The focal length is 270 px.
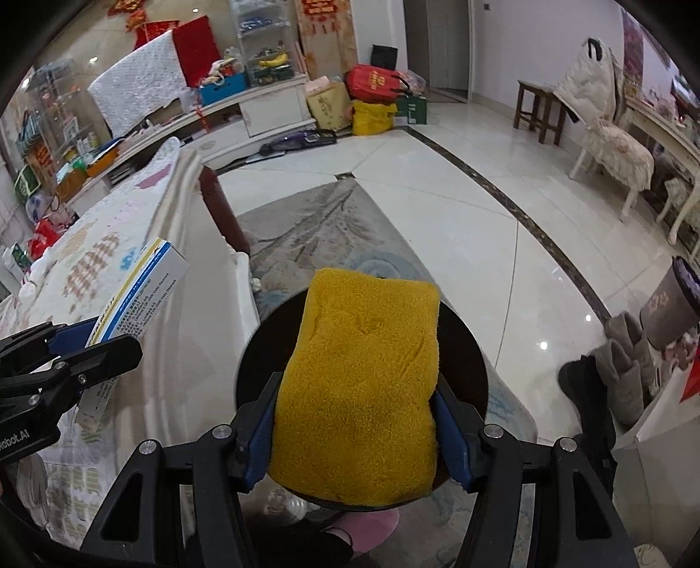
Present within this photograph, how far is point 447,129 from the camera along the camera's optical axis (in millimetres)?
1510

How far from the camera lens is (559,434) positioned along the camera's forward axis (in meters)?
0.474

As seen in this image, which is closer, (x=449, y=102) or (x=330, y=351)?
(x=330, y=351)

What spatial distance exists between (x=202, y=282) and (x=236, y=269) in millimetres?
277

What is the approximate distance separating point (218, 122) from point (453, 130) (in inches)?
62.85

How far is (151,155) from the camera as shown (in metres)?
1.253

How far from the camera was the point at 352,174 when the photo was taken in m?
1.172

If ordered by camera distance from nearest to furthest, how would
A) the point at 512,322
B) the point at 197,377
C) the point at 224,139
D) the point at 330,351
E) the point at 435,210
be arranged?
the point at 330,351 < the point at 197,377 < the point at 512,322 < the point at 435,210 < the point at 224,139

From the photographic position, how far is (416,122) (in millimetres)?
1554

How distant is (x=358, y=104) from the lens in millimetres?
1318

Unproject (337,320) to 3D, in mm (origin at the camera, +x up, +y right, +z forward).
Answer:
(-4, -6, 113)

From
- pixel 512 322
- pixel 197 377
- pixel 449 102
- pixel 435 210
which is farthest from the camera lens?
pixel 449 102

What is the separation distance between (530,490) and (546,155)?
6.603ft

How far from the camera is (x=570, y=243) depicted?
818mm

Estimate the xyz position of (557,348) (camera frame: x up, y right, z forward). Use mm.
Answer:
(-108, 585, 600)

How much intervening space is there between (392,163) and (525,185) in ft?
2.315

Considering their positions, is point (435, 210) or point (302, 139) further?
point (302, 139)

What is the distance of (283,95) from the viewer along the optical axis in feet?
3.937

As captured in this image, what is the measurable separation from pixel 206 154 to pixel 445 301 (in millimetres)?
1650

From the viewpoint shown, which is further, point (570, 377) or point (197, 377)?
point (570, 377)

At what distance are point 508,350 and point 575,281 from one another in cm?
44.9

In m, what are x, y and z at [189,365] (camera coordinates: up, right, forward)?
(-0.060, -0.177, 0.253)

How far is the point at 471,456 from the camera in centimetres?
6.5
